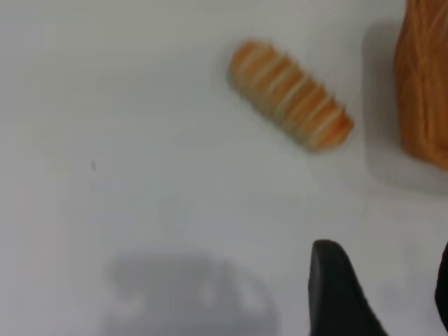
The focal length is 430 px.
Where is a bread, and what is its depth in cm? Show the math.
Pixel: (290, 94)
Opposite edges: (235, 51), (343, 141)
Apparent size = √((343 - 235)² + (141 - 51)²) = 141 px
Actual size ≈ 14.4 cm
Depth = focal length · actual size / apparent size = 430 · 14.4 / 141 = 43.9 cm
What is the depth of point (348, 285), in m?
0.099
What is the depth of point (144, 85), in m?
0.458
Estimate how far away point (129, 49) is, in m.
0.466
